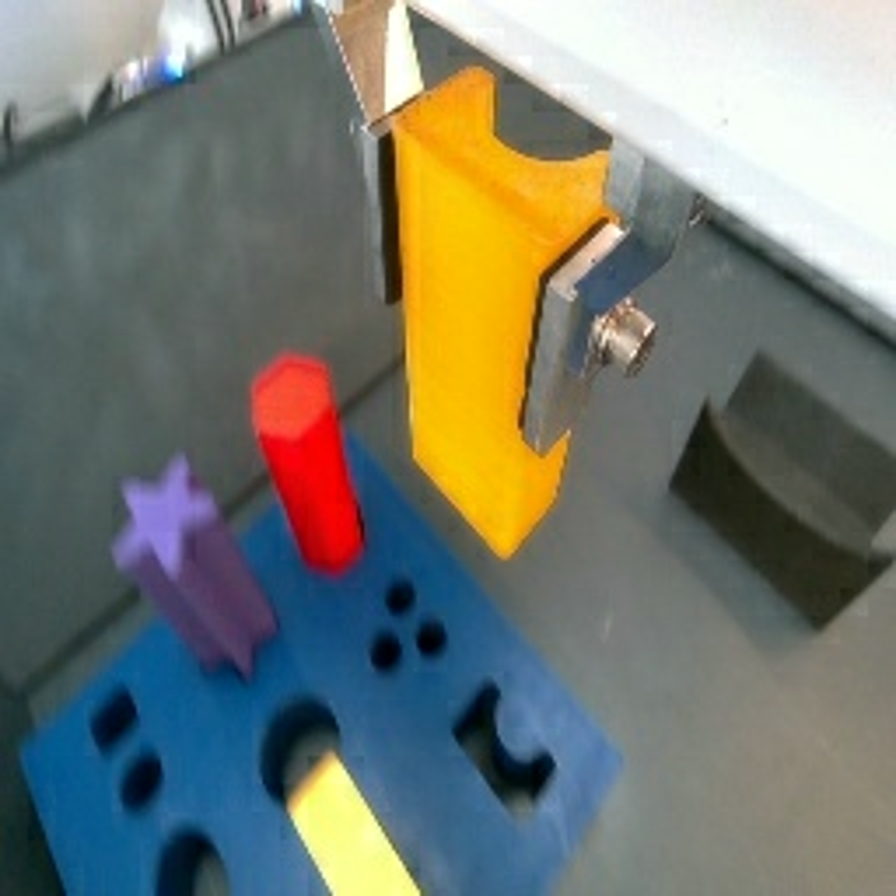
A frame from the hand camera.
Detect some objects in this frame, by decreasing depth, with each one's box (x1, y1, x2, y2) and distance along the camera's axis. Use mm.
1. black curved block: [672, 354, 896, 626], 400 mm
2. blue board with holes: [21, 441, 620, 896], 321 mm
3. red hexagonal peg: [252, 354, 364, 574], 256 mm
4. purple star-shaped peg: [112, 455, 276, 676], 230 mm
5. yellow block: [287, 752, 420, 896], 178 mm
6. yellow block: [396, 70, 612, 556], 121 mm

